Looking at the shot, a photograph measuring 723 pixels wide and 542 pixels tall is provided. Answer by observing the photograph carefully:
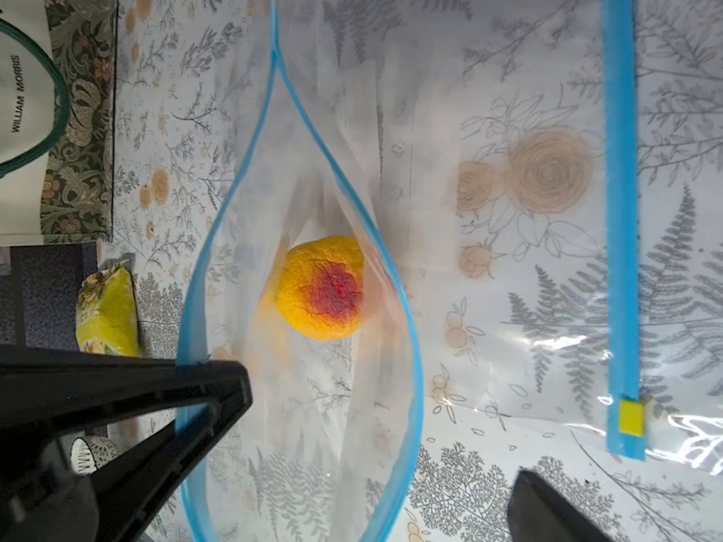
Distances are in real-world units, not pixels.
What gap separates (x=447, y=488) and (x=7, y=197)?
1.767ft

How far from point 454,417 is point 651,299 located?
4.67 inches

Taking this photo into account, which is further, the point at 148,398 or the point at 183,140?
the point at 183,140

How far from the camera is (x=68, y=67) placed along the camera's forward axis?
0.478 meters

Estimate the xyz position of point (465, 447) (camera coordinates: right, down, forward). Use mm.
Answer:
(58, 96, 279)

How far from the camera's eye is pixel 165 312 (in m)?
0.486

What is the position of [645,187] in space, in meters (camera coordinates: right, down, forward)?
(0.124, -0.035, 0.217)

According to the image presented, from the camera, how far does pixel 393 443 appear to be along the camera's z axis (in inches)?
12.06

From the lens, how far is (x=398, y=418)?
30.3 cm

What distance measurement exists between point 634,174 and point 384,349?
0.540 feet

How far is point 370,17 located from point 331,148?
3.33 inches

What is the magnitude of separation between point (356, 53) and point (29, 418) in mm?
278

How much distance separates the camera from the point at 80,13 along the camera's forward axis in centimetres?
47.6

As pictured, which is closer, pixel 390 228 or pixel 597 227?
pixel 597 227

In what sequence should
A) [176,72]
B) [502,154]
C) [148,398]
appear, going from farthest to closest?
1. [176,72]
2. [502,154]
3. [148,398]

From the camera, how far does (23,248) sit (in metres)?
0.577

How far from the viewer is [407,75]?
28.1cm

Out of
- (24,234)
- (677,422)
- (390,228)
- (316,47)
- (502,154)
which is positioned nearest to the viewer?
(677,422)

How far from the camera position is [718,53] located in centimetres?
19.9

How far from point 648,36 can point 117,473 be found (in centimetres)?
26.5

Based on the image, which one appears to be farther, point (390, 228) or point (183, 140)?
point (183, 140)

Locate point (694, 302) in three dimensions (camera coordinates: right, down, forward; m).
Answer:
(0.138, 0.012, 0.212)

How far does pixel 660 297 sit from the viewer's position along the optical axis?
0.716ft
